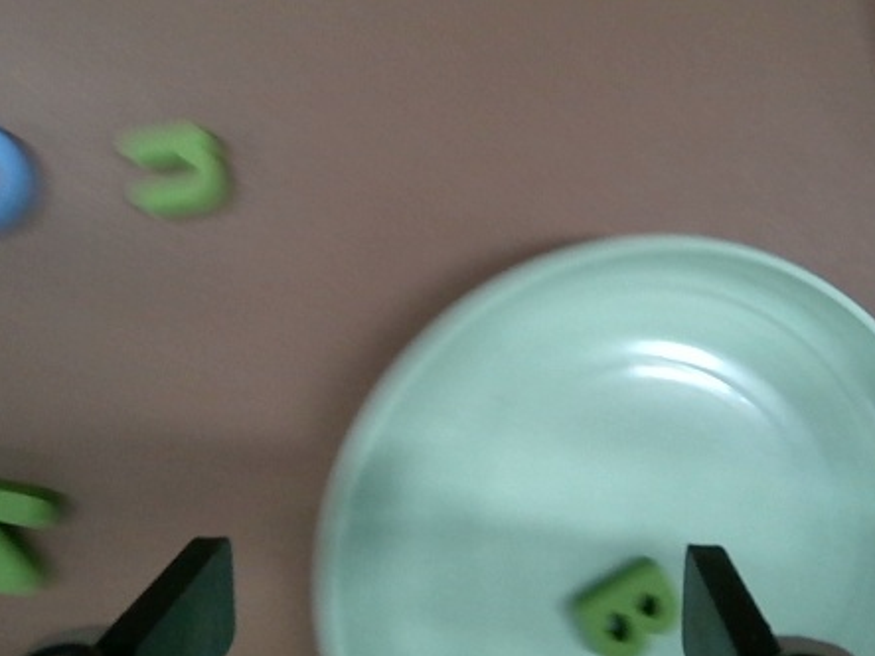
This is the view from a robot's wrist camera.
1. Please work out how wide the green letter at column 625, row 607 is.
About 3.2 cm
